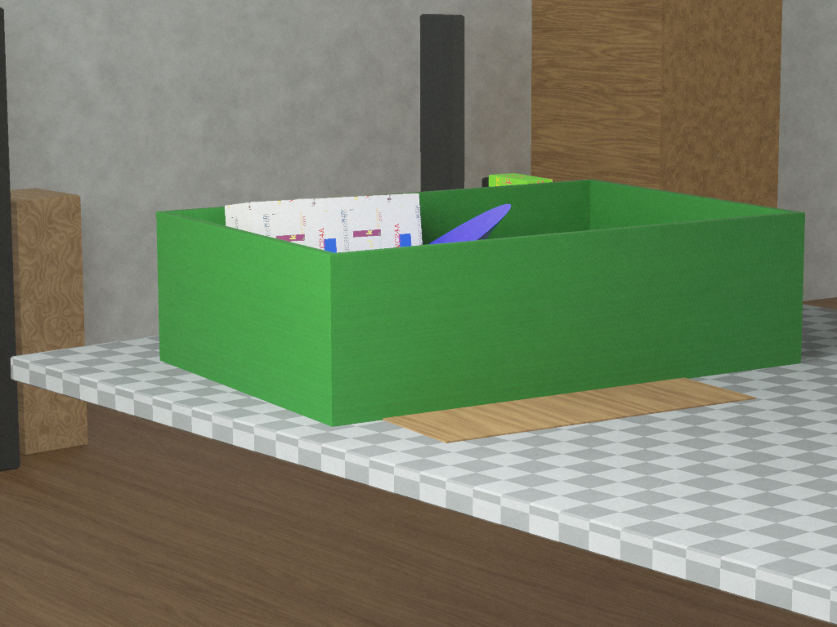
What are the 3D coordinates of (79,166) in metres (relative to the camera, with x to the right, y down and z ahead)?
(-0.828, -0.358, 5.335)

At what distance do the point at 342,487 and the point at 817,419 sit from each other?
2368 millimetres

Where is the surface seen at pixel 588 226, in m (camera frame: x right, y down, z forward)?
(0.214, -0.109, 2.744)

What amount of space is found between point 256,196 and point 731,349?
333.1cm

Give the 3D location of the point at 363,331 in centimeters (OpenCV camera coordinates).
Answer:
(-5.4, 1.8, 213.7)

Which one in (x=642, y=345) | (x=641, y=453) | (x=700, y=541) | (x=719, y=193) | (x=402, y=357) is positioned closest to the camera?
(x=700, y=541)

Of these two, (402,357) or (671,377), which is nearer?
(402,357)

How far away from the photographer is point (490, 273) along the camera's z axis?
2205mm

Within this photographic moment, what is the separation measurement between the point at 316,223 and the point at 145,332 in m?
3.125

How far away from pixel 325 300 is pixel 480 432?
19.7 cm

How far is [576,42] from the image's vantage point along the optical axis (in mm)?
5490

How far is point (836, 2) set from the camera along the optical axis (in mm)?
6588

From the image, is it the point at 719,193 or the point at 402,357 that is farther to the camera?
the point at 719,193

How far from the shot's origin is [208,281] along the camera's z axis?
7.688ft

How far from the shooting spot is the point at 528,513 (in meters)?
1.850

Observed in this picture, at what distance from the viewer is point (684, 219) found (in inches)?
101.56

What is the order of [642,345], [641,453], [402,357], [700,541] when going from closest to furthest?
[700,541]
[641,453]
[402,357]
[642,345]

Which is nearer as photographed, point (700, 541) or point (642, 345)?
point (700, 541)

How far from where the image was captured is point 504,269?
221.4cm

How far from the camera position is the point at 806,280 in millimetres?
6684

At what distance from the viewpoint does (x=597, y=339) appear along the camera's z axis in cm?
228.8

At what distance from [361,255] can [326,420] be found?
0.548 feet

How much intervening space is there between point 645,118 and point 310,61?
2.965 ft
